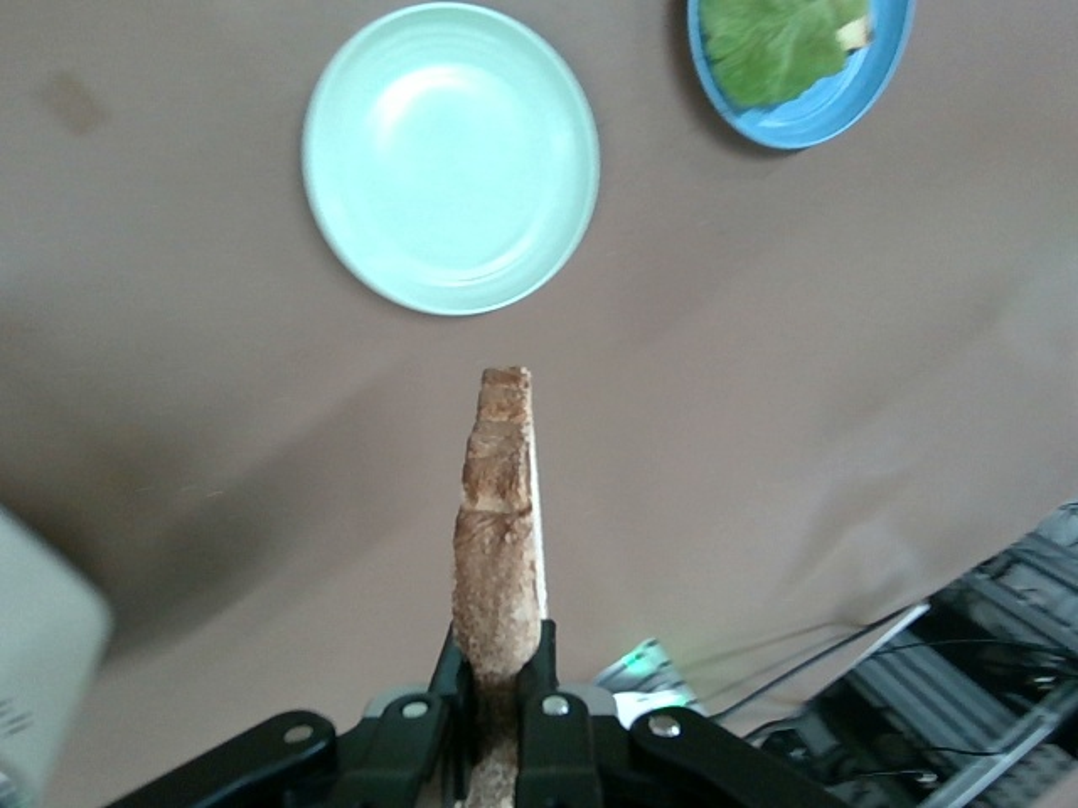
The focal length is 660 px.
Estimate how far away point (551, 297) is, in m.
0.52
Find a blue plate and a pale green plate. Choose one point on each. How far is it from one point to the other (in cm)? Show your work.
Blue plate: pixel (832, 105), depth ≈ 52.9 cm
Pale green plate: pixel (450, 142), depth ≈ 45.1 cm
Difference in the image plane ≈ 30.8 cm
Depth difference = 52.9 - 45.1 = 7.8 cm
Total distance = sqrt(difference in the image plane^2 + depth difference^2) = sqrt(30.8^2 + 7.8^2) = 31.8 cm
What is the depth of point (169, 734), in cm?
54.1
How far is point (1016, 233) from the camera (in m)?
0.66
